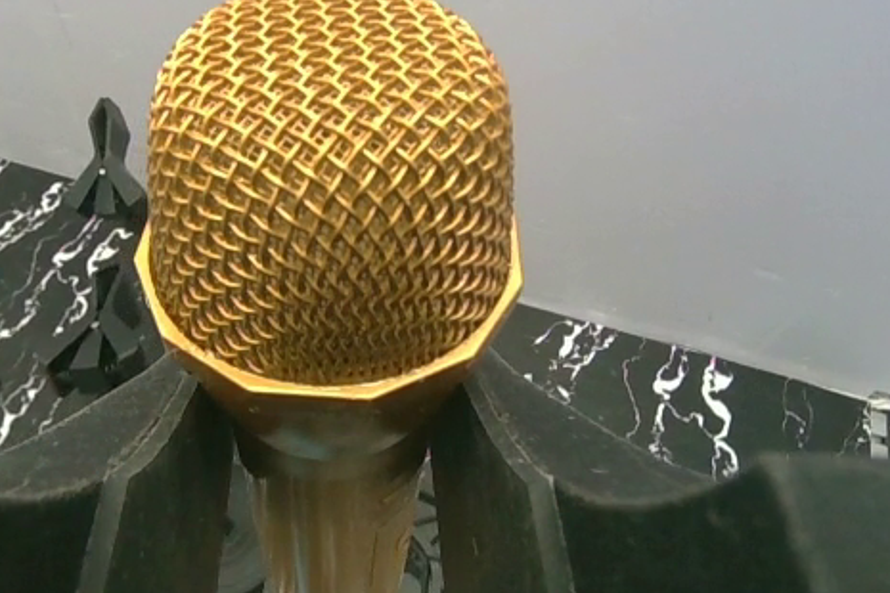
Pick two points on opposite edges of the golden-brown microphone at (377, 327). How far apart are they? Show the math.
Real span ≈ 4.4 cm
Edges: (166, 342), (501, 319)
Span in the image = √((501 − 166)² + (342 − 319)²) = 336 px
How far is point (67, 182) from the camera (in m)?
0.868
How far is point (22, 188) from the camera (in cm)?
86.8
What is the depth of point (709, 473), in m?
0.601
